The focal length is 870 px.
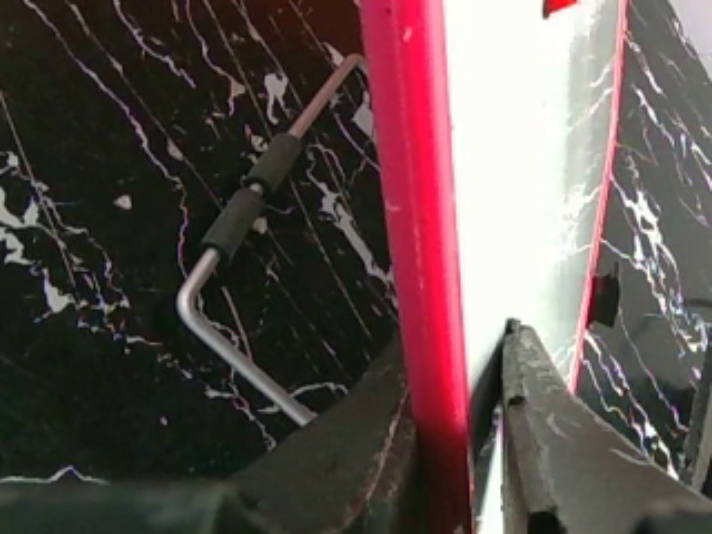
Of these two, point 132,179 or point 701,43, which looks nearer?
point 132,179

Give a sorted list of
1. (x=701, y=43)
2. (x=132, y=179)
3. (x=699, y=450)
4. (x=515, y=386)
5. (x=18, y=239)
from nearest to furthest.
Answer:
(x=515, y=386), (x=18, y=239), (x=132, y=179), (x=699, y=450), (x=701, y=43)

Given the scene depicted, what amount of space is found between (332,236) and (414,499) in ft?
0.69

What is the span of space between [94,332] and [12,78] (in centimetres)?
7.2

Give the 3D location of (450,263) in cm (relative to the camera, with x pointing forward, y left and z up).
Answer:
(8.8, -1.0, 0.0)

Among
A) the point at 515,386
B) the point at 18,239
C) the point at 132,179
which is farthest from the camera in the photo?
the point at 132,179

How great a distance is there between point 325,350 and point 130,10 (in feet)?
0.41

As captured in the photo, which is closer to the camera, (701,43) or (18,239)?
(18,239)

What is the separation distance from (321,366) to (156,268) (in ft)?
0.21

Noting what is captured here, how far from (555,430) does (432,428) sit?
0.60 inches

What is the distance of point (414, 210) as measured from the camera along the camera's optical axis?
0.08 m

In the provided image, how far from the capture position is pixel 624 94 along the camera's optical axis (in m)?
0.55

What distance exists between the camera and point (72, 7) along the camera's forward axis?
0.27 metres

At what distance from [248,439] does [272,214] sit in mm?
76

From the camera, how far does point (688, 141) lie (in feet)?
2.01

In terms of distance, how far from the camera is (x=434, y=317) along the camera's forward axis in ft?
0.30

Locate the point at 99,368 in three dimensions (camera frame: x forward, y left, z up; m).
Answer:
(0.240, 0.067, -0.026)

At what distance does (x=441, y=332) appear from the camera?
0.305 feet

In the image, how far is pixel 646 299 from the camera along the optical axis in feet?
1.60

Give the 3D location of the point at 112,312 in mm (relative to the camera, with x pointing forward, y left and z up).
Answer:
(247, 65, -12)

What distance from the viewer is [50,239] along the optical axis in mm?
240

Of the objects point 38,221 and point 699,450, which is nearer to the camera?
point 38,221

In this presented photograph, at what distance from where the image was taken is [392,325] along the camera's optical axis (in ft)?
1.06
